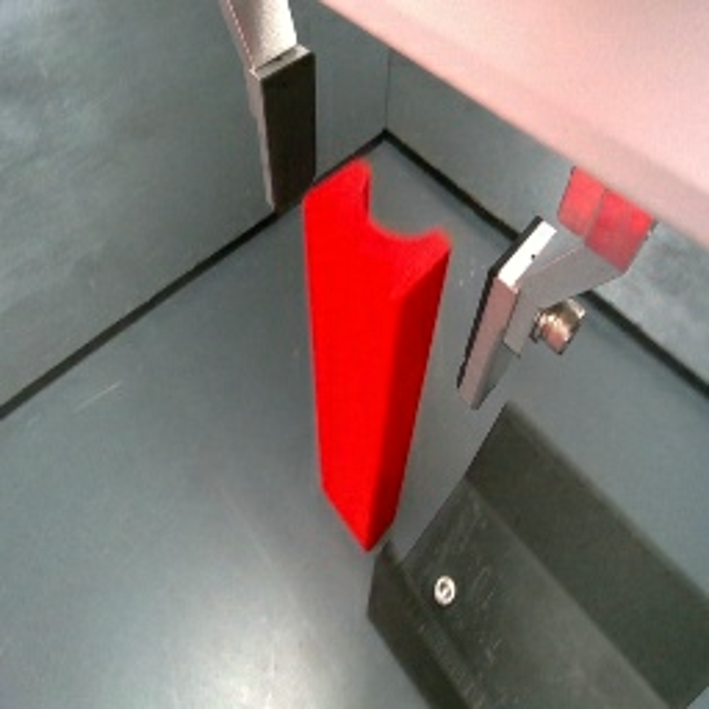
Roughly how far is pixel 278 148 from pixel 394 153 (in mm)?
271

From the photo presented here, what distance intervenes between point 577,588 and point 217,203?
28.6 centimetres

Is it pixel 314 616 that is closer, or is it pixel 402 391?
pixel 402 391

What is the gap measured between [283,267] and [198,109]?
101 mm

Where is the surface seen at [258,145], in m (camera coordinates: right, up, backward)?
(-0.066, 0.120, -0.326)

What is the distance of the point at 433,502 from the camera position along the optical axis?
24.1 centimetres

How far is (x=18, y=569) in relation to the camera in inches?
8.73

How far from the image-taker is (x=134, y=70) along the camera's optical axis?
11.06 inches

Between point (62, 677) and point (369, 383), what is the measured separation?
187 mm

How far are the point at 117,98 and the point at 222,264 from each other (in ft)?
0.34

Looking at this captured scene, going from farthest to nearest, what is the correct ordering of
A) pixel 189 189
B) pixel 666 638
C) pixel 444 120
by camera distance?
pixel 444 120 > pixel 189 189 > pixel 666 638

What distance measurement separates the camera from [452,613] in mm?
209

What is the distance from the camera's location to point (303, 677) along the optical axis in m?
0.20

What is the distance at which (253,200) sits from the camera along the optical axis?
0.33 metres

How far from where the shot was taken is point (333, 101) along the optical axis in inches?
13.72

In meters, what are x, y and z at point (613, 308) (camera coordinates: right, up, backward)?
(0.184, 0.025, -0.295)

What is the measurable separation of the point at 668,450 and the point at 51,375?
1.262 ft

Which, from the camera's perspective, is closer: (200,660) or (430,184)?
(200,660)

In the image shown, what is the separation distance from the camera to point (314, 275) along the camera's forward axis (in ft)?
0.45

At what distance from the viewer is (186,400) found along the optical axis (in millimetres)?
268

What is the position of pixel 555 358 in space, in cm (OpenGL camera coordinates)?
(13.9, 0.0, -28.6)

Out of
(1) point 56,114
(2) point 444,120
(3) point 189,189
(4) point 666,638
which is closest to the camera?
(4) point 666,638

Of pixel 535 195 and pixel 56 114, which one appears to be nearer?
pixel 56 114
